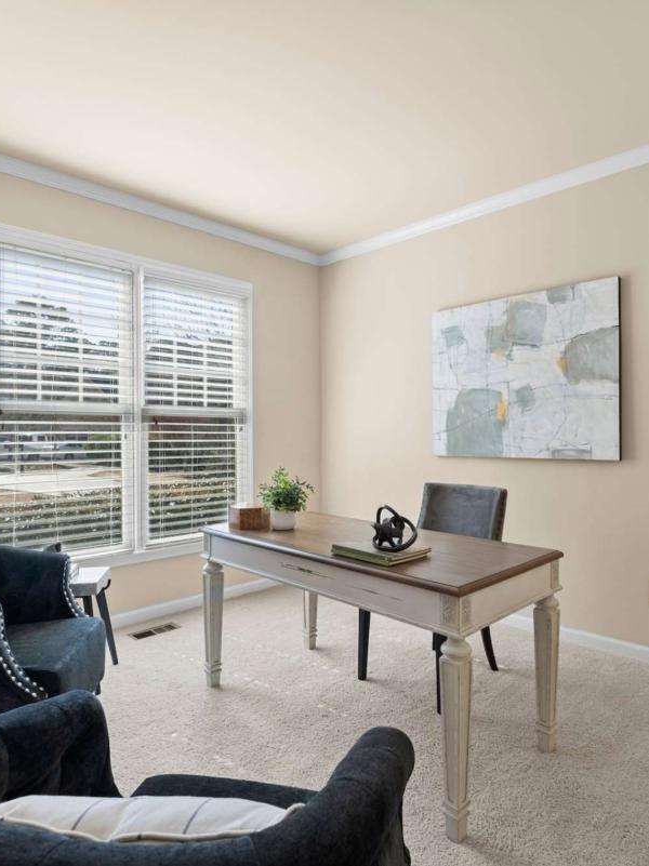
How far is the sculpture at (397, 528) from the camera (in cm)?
193.0
